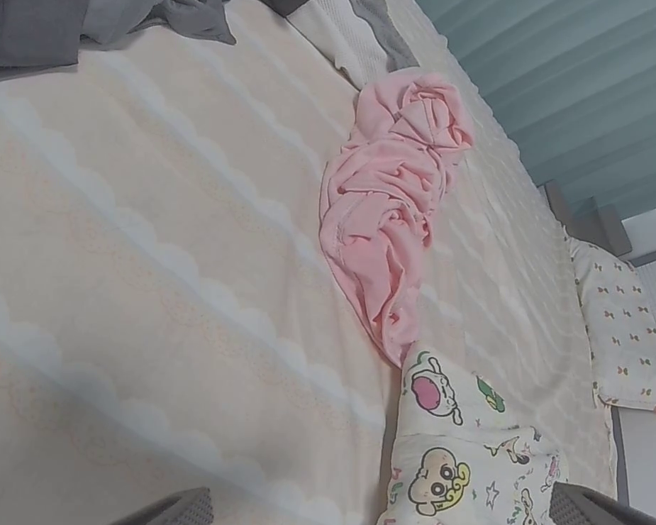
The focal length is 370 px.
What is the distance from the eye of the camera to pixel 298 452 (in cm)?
19.4

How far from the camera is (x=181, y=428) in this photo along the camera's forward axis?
0.521ft

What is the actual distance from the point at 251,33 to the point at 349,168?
16.4 centimetres

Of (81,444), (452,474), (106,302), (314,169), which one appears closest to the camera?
(81,444)

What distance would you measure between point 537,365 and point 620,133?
131.0 centimetres

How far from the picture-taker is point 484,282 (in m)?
0.47

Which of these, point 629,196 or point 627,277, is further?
point 629,196

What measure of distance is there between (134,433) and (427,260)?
1.047ft

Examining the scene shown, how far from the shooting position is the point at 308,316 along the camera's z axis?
24.4cm

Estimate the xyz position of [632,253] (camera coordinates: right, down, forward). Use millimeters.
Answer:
(1340, -79, 1308)

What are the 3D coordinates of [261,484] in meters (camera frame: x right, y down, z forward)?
(-0.038, 0.114, 0.171)

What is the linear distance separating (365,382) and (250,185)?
160 millimetres

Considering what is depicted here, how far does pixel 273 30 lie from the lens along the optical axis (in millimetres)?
352

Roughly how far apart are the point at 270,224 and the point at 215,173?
0.161 ft

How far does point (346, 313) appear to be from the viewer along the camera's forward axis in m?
0.27

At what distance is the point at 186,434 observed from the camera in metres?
0.16

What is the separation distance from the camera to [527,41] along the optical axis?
1.11 meters

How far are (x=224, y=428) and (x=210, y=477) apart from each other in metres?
0.03

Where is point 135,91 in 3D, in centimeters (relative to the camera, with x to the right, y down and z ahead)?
(-12.1, -10.8, 21.3)

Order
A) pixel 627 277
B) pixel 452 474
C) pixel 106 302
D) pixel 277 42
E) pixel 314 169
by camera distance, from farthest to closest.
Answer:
pixel 627 277 > pixel 277 42 > pixel 314 169 > pixel 452 474 > pixel 106 302

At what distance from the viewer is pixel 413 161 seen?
1.073 ft

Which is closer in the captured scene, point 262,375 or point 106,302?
point 106,302

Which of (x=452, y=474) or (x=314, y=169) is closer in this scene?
(x=452, y=474)
